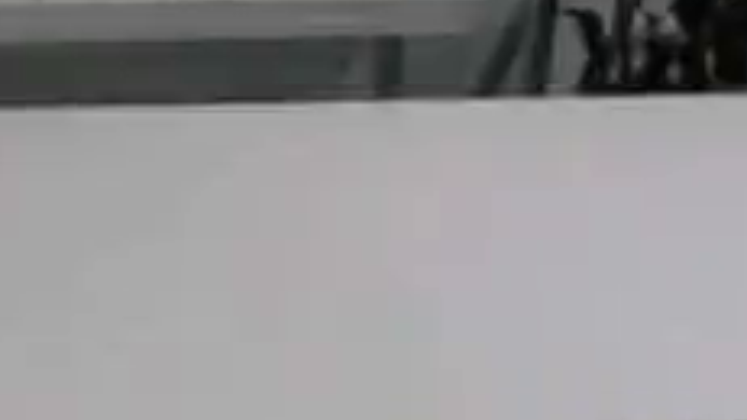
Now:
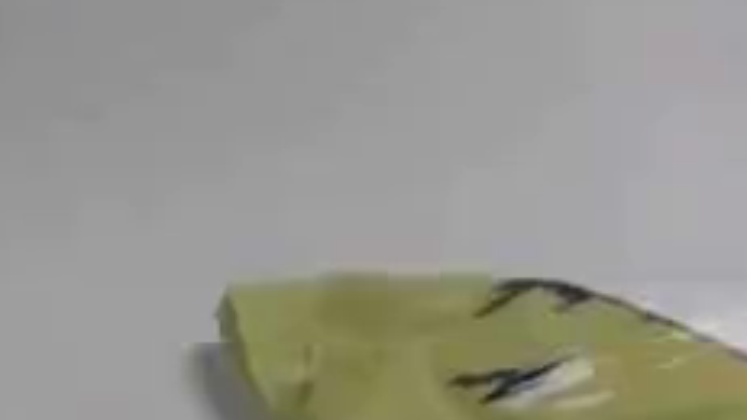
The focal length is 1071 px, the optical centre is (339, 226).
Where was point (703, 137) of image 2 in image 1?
[691, 344]
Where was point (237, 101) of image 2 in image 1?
[191, 316]
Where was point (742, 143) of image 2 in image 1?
[731, 350]
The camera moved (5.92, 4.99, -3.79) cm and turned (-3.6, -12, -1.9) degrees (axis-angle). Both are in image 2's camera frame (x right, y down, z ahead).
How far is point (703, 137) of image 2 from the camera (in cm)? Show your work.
In image 1: (691, 344)
Lens distortion: small
Without the rotation = (691, 344) rotated by (3.6, 12, 1.9) degrees = (956, 301)
Disparity in x = 956 − 703 = 253 px
Pixels from centre = 956 − 339 = 617 px
Depth = (focal length × move right − pixels from centre × move ahead) / disparity = (1071 × 5.92 − 617 × (-3.79)) / 253 = (6340.32 − (-2338.43)) / 253 = 8678.75 / 253 = 34.3 cm
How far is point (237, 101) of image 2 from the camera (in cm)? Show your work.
In image 1: (191, 316)
Lens distortion: small
Without the rotation = (191, 316) rotated by (3.6, 12, 1.9) degrees = (415, 247)
Disparity in x = 415 − 237 = 178 px
Pixels from centre = 415 − 339 = 76 px
Depth = (focal length × move right − pixels from centre × move ahead) / disparity = (1071 × 5.92 − 76 × (-3.79)) / 178 = (6340.32 − (-288.04)) / 178 = 6628.36 / 178 = 37.2 cm
